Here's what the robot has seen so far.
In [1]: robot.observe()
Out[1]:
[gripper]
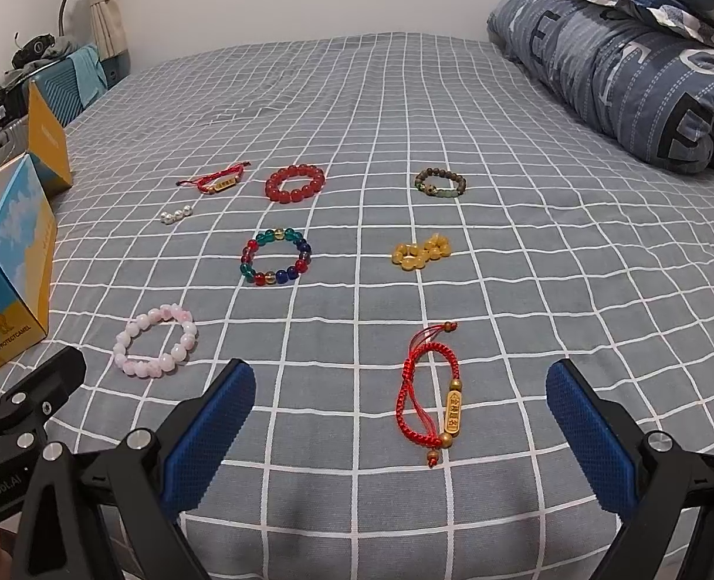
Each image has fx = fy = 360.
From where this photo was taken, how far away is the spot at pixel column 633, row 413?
About 6.8 in.
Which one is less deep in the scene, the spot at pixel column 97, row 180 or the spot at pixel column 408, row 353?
The spot at pixel column 408, row 353.
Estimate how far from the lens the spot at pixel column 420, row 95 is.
About 27.2 in.
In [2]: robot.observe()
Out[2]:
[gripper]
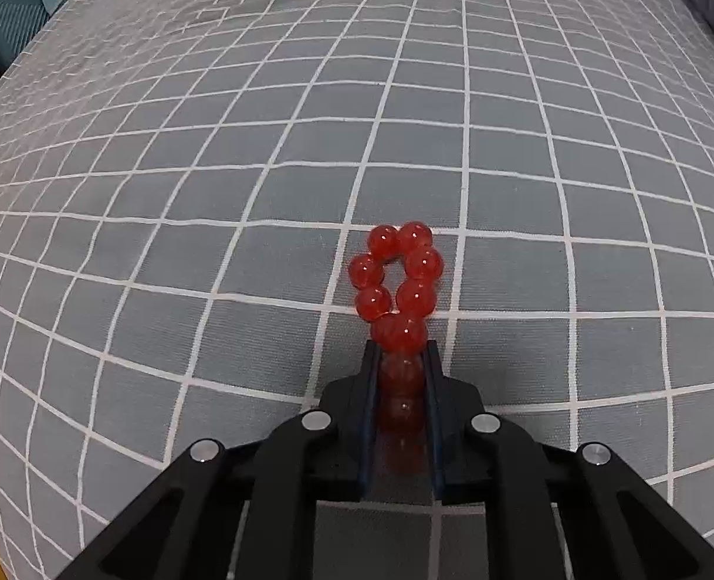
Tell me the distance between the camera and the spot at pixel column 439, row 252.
About 5.6 in.
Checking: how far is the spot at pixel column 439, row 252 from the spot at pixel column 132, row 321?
About 5.5 in.
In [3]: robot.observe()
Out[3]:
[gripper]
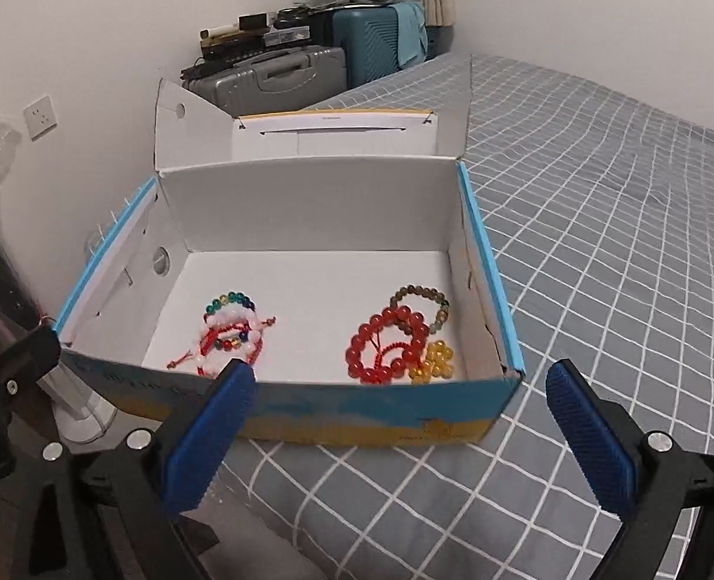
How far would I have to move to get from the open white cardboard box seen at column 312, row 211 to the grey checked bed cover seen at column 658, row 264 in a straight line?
About 18.4 in.
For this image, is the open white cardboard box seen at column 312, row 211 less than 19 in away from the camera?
Yes.
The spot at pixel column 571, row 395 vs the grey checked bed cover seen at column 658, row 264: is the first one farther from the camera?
No.
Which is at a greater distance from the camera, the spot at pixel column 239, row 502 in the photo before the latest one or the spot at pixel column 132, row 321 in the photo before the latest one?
The spot at pixel column 132, row 321 in the photo before the latest one.
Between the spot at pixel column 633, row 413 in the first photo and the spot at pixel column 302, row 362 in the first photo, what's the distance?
About 8.7 in.
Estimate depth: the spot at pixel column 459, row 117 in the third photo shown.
About 13.6 in.
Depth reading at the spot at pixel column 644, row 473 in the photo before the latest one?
About 3.7 in.
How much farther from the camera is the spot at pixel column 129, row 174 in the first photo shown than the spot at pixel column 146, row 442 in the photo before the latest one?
14.3 in.
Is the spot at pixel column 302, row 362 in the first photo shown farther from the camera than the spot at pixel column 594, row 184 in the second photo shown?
Yes.
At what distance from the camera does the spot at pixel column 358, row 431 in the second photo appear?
About 3.0 in.
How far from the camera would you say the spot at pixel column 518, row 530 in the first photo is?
About 5.5 in.
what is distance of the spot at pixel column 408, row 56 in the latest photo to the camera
About 41.2 in.
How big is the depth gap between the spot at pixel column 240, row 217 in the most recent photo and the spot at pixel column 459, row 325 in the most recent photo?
About 2.3 in.
